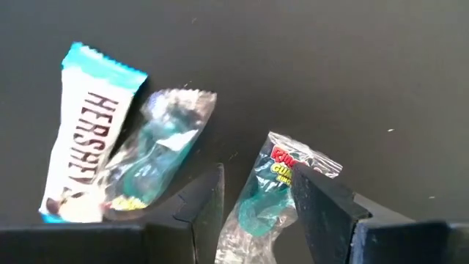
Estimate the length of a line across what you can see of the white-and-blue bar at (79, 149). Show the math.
Actual size ≈ 8.1 cm
Edges: (58, 216), (108, 58)
Size in pixels = √((108 - 58)² + (216 - 58)²) = 166 px
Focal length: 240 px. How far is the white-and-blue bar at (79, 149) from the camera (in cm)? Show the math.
Distance from the camera = focal length × actual size / size in pixels = 240 × 8.1 / 166 = 11.7 cm
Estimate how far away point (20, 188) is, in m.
0.124
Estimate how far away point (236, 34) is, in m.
0.104
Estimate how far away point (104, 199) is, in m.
0.111
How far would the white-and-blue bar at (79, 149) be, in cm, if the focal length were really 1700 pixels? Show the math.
Distance from the camera = focal length × actual size / size in pixels = 1700 × 8.1 / 166 = 83.0 cm
